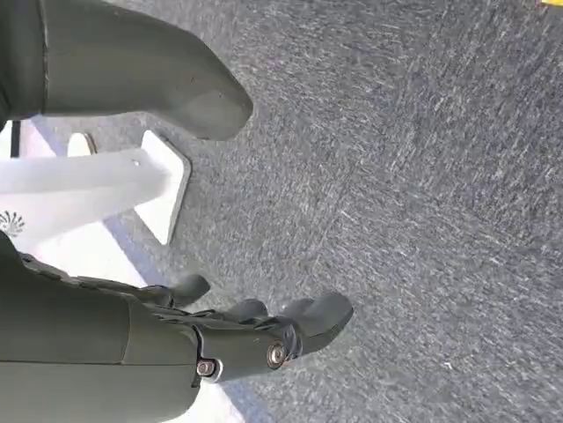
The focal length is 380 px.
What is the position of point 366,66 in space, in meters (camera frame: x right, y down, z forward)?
(0.172, -0.298, 0.801)

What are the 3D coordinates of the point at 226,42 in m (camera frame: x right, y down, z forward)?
(-0.156, -0.473, 1.057)

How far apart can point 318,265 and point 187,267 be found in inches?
22.12

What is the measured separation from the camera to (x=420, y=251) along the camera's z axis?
76.8cm

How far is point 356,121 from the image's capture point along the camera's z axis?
83.0 cm

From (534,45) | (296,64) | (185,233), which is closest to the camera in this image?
(534,45)

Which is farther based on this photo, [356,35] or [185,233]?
[185,233]

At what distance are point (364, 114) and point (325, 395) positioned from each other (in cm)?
67.5

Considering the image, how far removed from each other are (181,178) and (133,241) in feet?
1.579

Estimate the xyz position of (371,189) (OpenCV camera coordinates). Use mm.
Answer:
(187, -46, 824)

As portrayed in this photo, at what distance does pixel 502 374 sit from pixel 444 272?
0.630 ft

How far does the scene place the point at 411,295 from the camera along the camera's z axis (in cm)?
78.8

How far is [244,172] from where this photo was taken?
3.511 feet

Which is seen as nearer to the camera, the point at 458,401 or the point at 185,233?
the point at 458,401

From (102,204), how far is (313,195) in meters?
0.664

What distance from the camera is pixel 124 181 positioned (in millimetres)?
1171

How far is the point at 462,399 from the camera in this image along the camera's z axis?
2.431 feet

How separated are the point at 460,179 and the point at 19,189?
102.6 centimetres

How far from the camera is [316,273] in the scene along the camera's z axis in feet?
3.080

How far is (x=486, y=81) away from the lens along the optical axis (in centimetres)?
66.7

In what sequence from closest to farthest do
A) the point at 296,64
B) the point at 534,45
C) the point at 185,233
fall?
the point at 534,45 < the point at 296,64 < the point at 185,233

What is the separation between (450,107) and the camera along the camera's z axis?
0.708 m

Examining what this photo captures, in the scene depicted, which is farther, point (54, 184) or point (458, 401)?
point (54, 184)
